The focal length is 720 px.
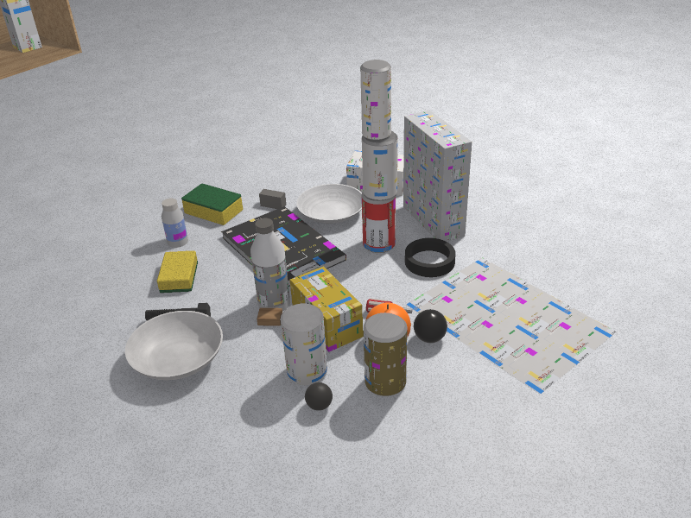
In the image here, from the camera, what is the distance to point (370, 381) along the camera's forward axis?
1113 mm

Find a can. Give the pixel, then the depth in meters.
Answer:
(376, 99), 1.242 meters

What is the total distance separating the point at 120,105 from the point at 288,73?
0.509 metres

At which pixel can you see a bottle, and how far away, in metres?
(174, 224), 1.440 metres

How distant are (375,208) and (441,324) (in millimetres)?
291

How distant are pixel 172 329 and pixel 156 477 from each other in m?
0.300

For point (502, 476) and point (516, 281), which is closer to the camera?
point (502, 476)

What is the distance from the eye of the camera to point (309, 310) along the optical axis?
1.108 metres

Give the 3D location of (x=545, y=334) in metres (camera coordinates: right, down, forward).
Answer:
(0.341, 0.129, 1.221)

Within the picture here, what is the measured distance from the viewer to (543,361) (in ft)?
3.839

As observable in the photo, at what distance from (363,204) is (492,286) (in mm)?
290

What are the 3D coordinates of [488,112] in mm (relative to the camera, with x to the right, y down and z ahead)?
(385, -395, 1932)

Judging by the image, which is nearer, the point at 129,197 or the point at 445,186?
the point at 445,186

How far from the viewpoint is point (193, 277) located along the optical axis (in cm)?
137.2

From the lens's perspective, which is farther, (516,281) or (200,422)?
(516,281)

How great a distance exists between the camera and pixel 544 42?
2.339 meters

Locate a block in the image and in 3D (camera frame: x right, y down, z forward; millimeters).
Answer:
(269, 317), at (-133, 102, 1260)

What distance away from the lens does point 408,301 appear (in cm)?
130.5

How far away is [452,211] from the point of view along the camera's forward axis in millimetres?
1413

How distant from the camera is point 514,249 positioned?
1422 mm
